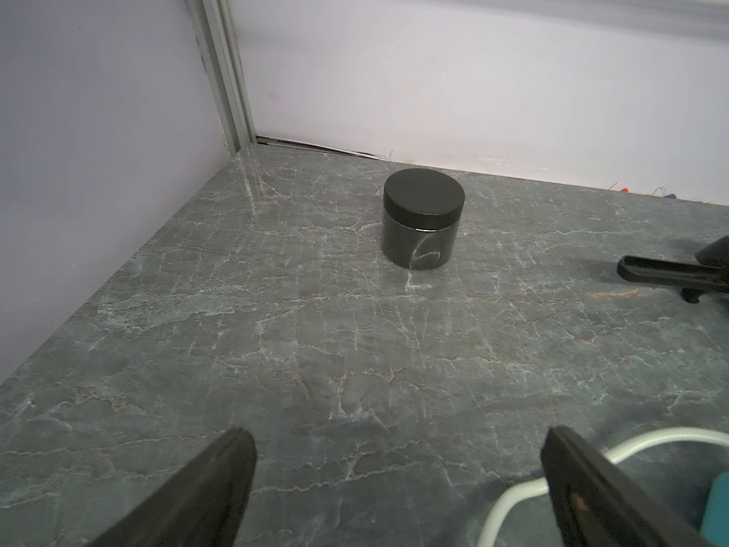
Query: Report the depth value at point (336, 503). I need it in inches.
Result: 6.4 in
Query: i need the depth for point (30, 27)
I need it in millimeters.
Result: 231 mm
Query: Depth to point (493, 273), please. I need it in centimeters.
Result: 27.0 cm
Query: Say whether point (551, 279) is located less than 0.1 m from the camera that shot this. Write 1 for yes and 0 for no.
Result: 0
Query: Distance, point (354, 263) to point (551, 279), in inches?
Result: 7.1 in
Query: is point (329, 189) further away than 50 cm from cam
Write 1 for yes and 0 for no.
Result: 0
